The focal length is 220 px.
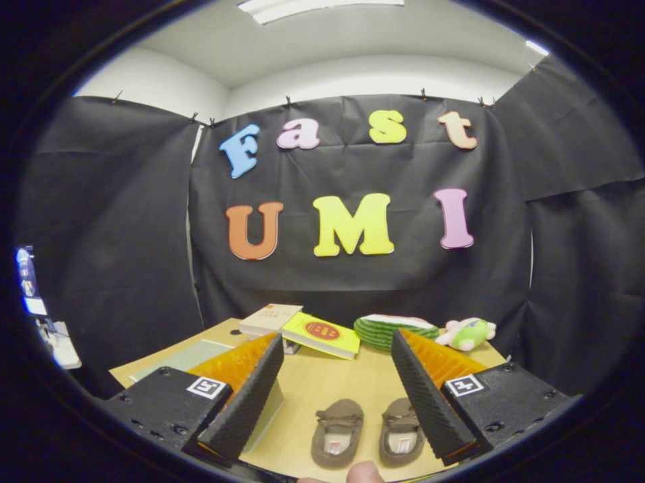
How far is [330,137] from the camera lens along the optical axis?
1032 mm

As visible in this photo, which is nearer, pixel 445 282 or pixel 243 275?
pixel 445 282

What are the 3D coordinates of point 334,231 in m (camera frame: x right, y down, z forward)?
(0.057, -0.052, 1.009)

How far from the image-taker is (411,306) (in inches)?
36.09

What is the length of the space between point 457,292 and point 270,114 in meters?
1.557

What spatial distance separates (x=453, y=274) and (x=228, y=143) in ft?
5.020

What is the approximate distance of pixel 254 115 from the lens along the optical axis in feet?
3.829

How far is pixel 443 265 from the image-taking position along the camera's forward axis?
2.886 feet

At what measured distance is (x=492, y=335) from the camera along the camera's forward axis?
47.9 centimetres

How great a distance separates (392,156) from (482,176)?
468mm

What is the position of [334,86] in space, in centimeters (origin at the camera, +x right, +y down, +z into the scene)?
(5.9, -121.3, 113.7)

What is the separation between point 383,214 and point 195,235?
3.436 feet

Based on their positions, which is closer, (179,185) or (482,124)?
(482,124)

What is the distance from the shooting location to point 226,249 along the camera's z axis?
1.136 m

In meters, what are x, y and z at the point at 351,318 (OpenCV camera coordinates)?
(0.130, 0.417, 0.968)

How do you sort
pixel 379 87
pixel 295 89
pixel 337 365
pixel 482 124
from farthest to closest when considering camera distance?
pixel 295 89 → pixel 379 87 → pixel 482 124 → pixel 337 365

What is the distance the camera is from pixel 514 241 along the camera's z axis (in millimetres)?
755

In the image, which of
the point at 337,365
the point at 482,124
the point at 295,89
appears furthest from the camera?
the point at 295,89

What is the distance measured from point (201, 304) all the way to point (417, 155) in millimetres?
1538

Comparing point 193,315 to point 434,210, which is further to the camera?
point 193,315

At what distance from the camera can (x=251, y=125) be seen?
1152 millimetres

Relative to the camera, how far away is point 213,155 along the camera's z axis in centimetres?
120.9

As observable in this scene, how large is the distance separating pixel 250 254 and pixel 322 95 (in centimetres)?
123.1
